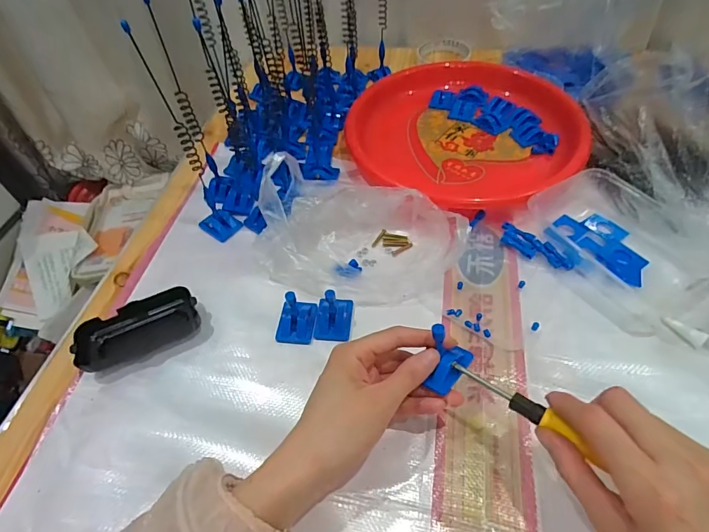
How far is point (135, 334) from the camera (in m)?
0.393
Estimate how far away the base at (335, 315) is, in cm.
39.7
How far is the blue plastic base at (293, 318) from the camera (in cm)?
39.5
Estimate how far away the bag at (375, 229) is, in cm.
42.9
